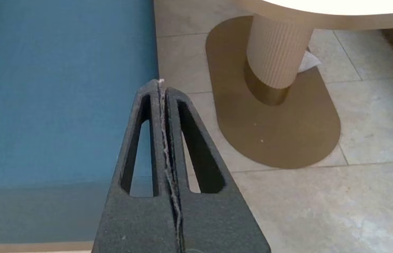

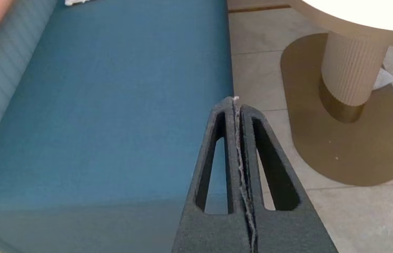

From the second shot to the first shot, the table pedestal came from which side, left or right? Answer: right
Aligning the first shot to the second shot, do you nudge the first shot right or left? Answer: right
